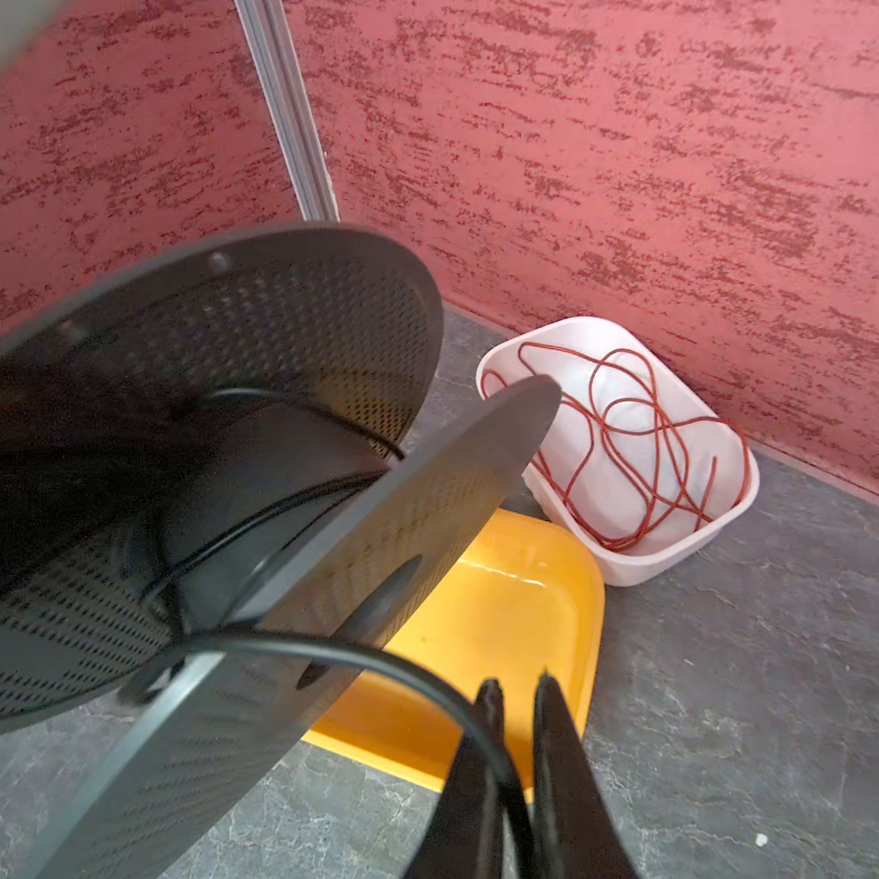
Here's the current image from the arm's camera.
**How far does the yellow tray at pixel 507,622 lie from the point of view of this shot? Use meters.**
Its depth is about 0.376 m.

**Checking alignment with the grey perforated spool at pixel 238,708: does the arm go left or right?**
Easy: left.

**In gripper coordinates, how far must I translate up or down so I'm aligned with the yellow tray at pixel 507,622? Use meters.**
The TCP, moving up or down in the end effector's frame to center on the yellow tray at pixel 507,622, needs to go 0.205 m down.

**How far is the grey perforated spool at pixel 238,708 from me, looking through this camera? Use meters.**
The grey perforated spool at pixel 238,708 sits about 0.100 m away.

